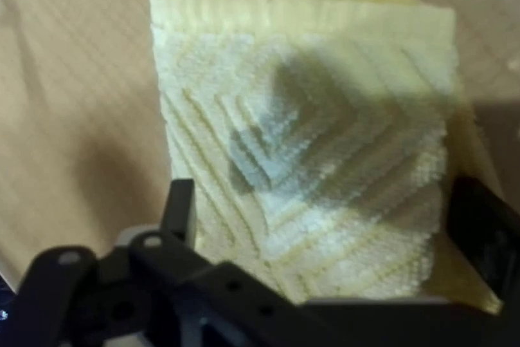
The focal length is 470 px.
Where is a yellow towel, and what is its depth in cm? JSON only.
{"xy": [313, 104], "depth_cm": 14.1}
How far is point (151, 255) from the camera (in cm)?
11.0
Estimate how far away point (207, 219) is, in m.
0.175
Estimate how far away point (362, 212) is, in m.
0.143
